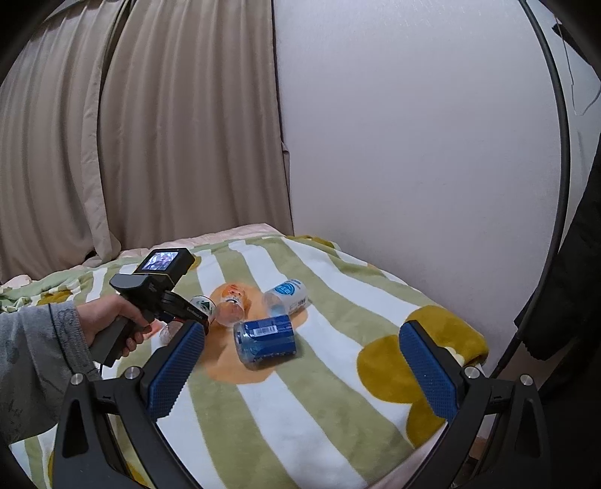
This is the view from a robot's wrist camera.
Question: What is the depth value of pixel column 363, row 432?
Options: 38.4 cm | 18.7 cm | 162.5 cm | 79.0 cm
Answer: 18.7 cm

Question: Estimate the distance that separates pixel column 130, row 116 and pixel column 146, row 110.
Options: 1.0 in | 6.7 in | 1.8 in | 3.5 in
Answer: 3.5 in

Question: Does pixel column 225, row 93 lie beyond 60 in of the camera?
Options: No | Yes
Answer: No

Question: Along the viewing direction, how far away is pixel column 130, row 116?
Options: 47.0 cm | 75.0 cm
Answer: 75.0 cm

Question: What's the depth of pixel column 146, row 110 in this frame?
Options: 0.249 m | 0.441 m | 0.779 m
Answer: 0.779 m

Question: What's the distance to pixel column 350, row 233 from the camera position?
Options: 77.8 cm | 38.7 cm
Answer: 77.8 cm

